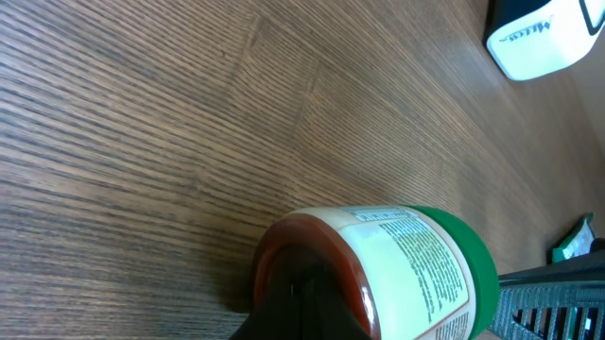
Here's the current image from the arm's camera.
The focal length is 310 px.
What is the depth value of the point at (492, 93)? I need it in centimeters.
29.4 cm
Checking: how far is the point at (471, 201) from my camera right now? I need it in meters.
0.262 m
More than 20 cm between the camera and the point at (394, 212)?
No
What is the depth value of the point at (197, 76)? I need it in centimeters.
11.7 cm
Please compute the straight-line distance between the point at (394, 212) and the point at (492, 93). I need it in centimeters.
25.1 cm
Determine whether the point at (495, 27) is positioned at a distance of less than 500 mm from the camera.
Yes
